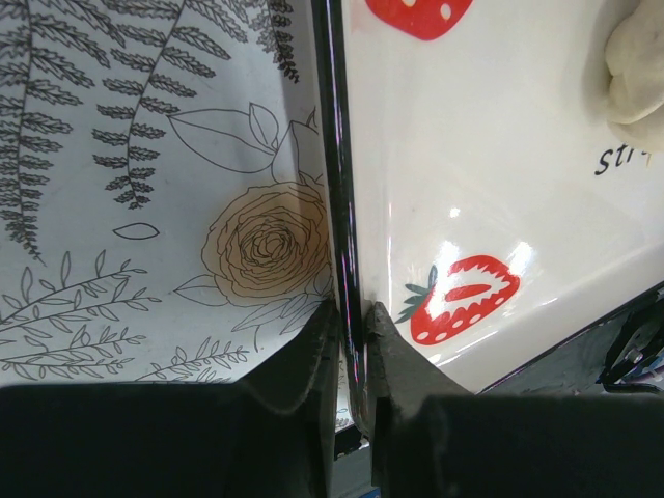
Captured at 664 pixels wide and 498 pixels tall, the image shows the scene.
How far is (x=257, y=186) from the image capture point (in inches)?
4.41

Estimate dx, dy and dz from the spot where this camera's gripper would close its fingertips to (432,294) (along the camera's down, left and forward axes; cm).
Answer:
(-0.3, -3.2, 2.0)

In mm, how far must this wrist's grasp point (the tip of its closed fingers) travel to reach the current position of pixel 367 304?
7

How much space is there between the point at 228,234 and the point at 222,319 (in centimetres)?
2.9

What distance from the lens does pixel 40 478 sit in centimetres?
3.1

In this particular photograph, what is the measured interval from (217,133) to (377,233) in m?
0.058

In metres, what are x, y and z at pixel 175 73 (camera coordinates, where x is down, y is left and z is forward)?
(-0.035, 0.031, 0.089)

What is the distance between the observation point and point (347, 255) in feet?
0.411

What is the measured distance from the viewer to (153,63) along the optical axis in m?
0.087

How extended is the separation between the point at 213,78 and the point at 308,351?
0.199 ft

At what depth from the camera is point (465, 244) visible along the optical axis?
16.1 cm

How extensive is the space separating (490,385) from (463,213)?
0.118m

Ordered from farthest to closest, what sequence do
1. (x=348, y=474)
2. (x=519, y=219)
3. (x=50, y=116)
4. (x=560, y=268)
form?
(x=348, y=474) > (x=560, y=268) > (x=519, y=219) > (x=50, y=116)

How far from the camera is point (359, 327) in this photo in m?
0.143

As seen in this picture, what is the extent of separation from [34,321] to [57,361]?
15mm

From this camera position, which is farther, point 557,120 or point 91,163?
point 557,120

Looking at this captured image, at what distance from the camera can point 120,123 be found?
0.090 m

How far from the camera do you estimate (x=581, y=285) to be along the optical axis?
23.1cm

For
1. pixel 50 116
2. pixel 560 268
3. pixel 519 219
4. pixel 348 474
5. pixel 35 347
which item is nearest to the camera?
pixel 50 116

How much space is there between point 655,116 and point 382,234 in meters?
0.094

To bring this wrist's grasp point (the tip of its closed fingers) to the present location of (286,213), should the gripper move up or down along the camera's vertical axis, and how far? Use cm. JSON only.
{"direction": "up", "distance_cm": 3.0}

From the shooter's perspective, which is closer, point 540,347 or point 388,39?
point 388,39

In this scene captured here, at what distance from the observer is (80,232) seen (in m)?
0.099

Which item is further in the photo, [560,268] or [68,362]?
[560,268]

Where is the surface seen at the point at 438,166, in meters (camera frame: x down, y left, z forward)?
(-0.025, -0.032, 0.133)

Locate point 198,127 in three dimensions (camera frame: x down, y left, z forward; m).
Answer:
(-0.026, 0.028, 0.097)

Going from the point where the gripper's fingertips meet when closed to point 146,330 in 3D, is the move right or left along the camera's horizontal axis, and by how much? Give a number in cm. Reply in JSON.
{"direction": "left", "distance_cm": 5.6}
